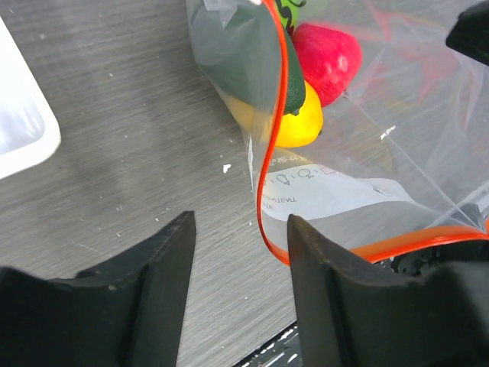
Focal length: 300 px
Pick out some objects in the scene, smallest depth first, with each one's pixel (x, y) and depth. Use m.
- yellow toy fruit: [301, 129]; 0.244 m
- red toy fruit: [329, 59]; 0.261 m

